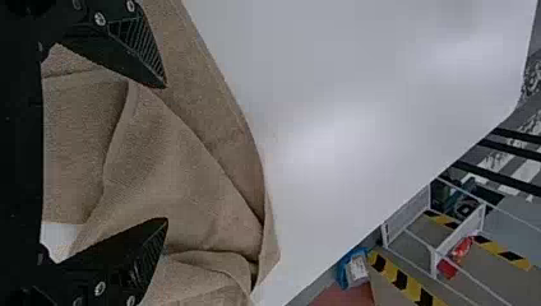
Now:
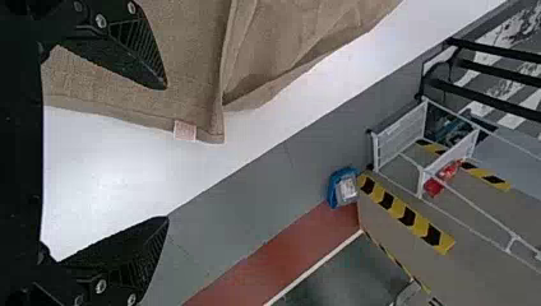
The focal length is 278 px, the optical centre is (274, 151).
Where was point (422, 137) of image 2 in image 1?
[430, 207]
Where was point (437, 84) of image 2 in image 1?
hidden
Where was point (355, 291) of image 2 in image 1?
out of view
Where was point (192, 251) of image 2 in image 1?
out of view
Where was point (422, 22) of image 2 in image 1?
[406, 178]
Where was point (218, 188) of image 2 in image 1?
hidden
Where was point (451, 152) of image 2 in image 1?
[459, 230]
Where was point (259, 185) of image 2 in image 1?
hidden
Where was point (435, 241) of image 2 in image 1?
out of view
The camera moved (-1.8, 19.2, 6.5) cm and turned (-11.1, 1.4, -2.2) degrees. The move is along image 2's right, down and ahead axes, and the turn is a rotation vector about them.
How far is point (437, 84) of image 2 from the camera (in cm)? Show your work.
Same point in image 1: hidden, so can't triangulate
Estimated depth ~ 210.6 cm
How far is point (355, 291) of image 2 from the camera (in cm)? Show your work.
Same point in image 1: out of view, so can't triangulate
Estimated depth ~ 378.6 cm
